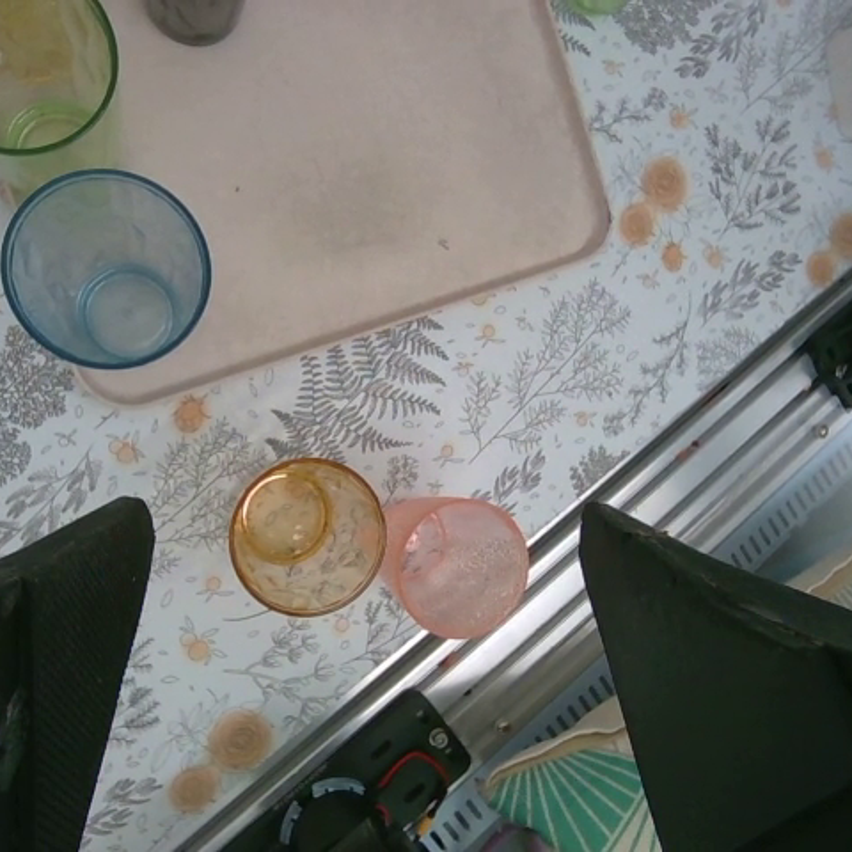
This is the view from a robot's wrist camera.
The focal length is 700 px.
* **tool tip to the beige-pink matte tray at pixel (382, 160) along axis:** 35.2 cm
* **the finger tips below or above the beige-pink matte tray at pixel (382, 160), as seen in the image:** Below
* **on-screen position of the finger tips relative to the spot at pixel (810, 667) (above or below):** Above
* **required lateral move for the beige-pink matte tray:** Right
